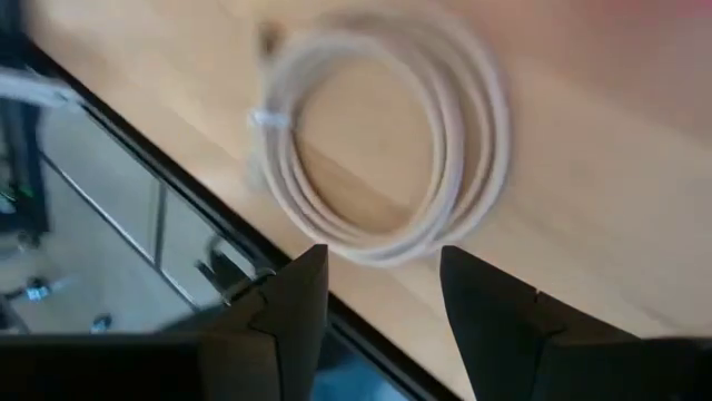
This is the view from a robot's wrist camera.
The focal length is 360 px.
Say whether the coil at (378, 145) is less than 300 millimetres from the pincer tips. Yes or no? Yes.
